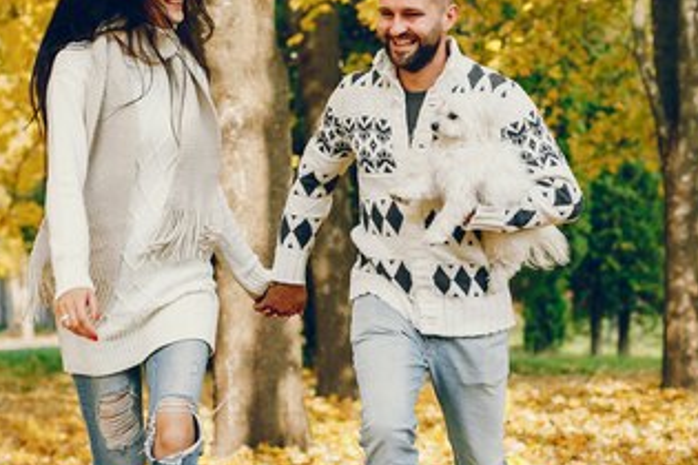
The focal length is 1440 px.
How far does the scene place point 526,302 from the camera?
3175 centimetres

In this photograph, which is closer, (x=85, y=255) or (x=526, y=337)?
(x=85, y=255)

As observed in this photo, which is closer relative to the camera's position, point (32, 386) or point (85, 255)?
point (85, 255)

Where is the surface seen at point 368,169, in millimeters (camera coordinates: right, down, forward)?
(69, -218, 4966)

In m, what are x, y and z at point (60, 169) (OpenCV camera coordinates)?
(-0.89, -0.20, 4.50)

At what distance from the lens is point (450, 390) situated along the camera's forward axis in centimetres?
499

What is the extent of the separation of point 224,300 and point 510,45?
7.92 meters

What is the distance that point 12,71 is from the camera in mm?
17200

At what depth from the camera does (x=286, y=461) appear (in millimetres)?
9928

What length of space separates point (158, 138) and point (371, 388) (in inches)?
43.3

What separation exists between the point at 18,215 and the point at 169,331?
59.6ft

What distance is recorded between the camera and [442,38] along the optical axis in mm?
4943

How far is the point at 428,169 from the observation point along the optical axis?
483 cm

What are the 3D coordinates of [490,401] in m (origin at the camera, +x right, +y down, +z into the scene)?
(0.49, 0.59, 4.99)

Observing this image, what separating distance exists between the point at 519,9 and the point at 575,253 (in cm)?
1186

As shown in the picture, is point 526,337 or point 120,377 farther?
point 526,337

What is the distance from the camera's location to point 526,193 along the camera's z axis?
15.7 ft

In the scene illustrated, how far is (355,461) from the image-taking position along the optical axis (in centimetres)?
1019

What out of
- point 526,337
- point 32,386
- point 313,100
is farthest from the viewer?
point 526,337

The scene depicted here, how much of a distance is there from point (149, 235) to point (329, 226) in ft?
32.4

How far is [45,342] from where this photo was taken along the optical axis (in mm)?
54333

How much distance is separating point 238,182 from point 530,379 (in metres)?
10.8

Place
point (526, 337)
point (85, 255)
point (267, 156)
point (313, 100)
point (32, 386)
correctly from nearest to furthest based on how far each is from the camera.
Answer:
point (85, 255) < point (267, 156) < point (313, 100) < point (32, 386) < point (526, 337)
